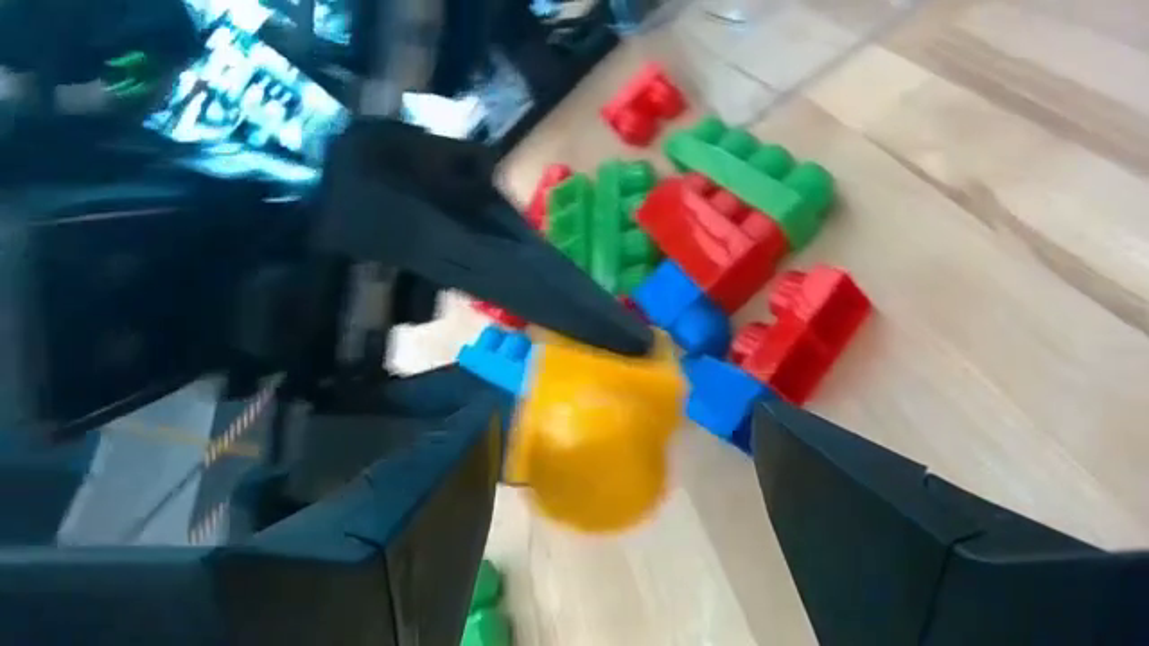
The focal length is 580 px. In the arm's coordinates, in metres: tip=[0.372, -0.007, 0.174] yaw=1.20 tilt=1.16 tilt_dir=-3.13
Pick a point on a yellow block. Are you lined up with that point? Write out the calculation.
Yellow block: at (596, 422)
Spot straight below the gripper: (633, 430)
Error right in the picture ≈ -0.002 m
Error up in the picture ≈ -0.002 m
Picture right, in the arm's axes = (cos(yaw), sin(yaw)) = (cos(1.20), sin(1.20)) = (0.362, 0.932)
Picture up, in the arm's axes = (-sin(yaw), cos(yaw)) = (-0.932, 0.362)
Move = error right * picture right + error up * picture up = -0.002 * (0.362, 0.932) + (-0.002) * (-0.932, 0.362) = (0.001, -0.003) m
Goal = tip + move = (0.372, -0.007) + (0.001, -0.003) = (0.373, -0.010) m
Distance to move = sqrt(0.001^2 + (-0.003)^2) = 0.003 m
Lined up (within 0.02 m)? 0.003 < 0.02, so yes
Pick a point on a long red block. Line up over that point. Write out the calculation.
Long red block: at (787, 350)
Spot straight below the gripper: (633, 430)
Error right in the picture ≈ -0.013 m (measured in the arm's xy plane; from this camera angle, the point appears right of the landing spot)
Error up in the picture ≈ 0.105 m
Picture right, in the arm's axes = (cos(yaw), sin(yaw)) = (cos(1.20), sin(1.20)) = (0.362, 0.932)
Picture up, in the arm's axes = (-sin(yaw), cos(yaw)) = (-0.932, 0.362)
Move = error right * picture right + error up * picture up = -0.013 * (0.362, 0.932) + 0.105 * (-0.932, 0.362) = (-0.103, 0.026) m
Goal = tip + move = (0.372, -0.007) + (-0.103, 0.026) = (0.269, 0.019) m
Distance to move = sqrt((-0.103)^2 + 0.026^2) = 0.106 m
Lined up to begin with (within 0.02 m)? 0.106 >= 0.02, so no
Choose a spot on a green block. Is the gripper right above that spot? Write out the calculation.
Green block: at (783, 187)
Spot straight below the gripper: (633, 430)
Error right in the picture ≈ 0.009 m
Error up in the picture ≈ 0.202 m
Picture right, in the arm's axes = (cos(yaw), sin(yaw)) = (cos(1.20), sin(1.20)) = (0.362, 0.932)
Picture up, in the arm's axes = (-sin(yaw), cos(yaw)) = (-0.932, 0.362)
Move = error right * picture right + error up * picture up = 0.009 * (0.362, 0.932) + 0.202 * (-0.932, 0.362) = (-0.185, 0.082) m
Goal = tip + move = (0.372, -0.007) + (-0.185, 0.082) = (0.187, 0.075) m
Distance to move = sqrt((-0.185)^2 + 0.082^2) = 0.202 m
Lined up (within 0.02 m)? 0.202 >= 0.02, so no
